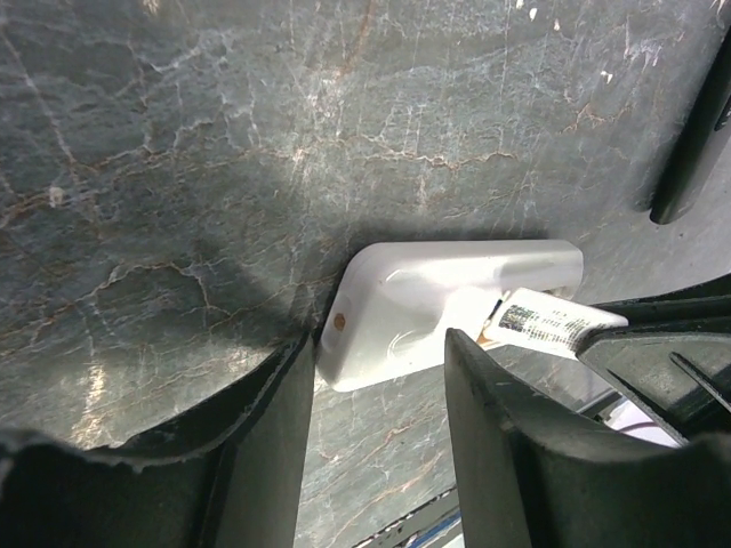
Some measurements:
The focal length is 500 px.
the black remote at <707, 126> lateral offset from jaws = right: 16.3 centimetres
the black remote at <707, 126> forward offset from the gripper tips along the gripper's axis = 12.9 centimetres
